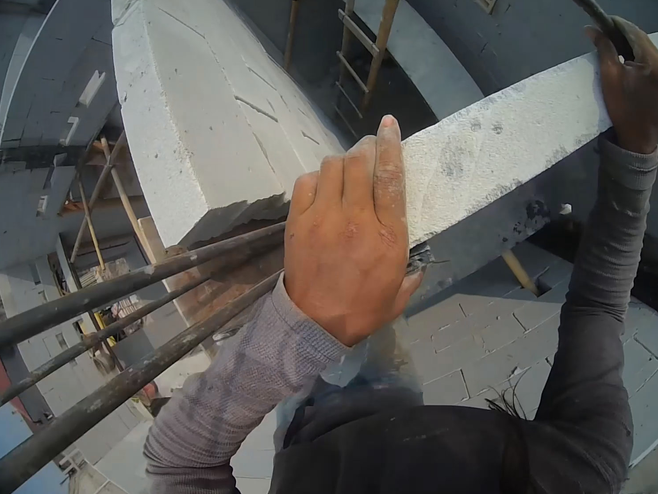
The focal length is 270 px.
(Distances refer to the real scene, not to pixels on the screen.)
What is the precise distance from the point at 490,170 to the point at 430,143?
5.0 cm

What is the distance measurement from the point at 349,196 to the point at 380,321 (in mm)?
91

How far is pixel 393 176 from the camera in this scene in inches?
6.72

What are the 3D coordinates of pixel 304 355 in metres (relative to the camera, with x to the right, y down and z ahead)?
(-0.017, 0.075, 0.178)

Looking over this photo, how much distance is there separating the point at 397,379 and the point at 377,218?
0.544 meters

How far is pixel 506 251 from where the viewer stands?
3.980 ft

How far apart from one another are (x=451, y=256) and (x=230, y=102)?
117.1cm

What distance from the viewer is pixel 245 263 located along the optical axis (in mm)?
392

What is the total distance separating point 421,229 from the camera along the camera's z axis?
0.192 meters

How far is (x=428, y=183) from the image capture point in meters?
0.185

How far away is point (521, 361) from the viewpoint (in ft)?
2.709

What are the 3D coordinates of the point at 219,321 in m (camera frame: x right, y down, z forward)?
(-0.058, 0.039, 0.132)

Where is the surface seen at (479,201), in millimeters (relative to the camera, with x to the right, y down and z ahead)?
(111, -34, 178)

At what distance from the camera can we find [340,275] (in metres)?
0.175

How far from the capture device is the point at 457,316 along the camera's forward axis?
1.449m

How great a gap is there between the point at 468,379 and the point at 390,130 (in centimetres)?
112.6

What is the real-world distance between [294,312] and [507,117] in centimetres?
21.3

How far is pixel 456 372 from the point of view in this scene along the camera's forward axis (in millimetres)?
1018
